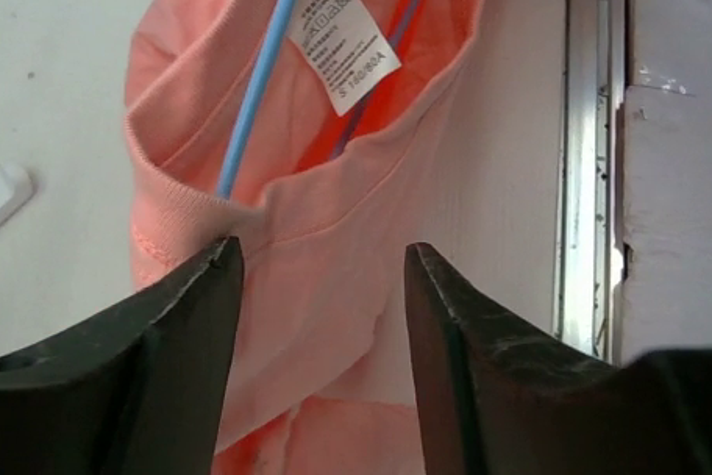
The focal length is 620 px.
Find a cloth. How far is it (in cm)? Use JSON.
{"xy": [320, 211], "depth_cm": 17.5}
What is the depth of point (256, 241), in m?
0.164
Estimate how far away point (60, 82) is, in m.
0.572
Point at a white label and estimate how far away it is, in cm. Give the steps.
Location: (331, 28)
Edges: (306, 59), (371, 15)
Size in pixels = √((371 − 306)² + (59 − 15)²) = 78 px
True size ≈ 2.3 cm
Depth = focal length × true size ÷ size in pixels = 620 × 2.3 ÷ 78 = 18.3 cm
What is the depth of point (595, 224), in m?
0.421
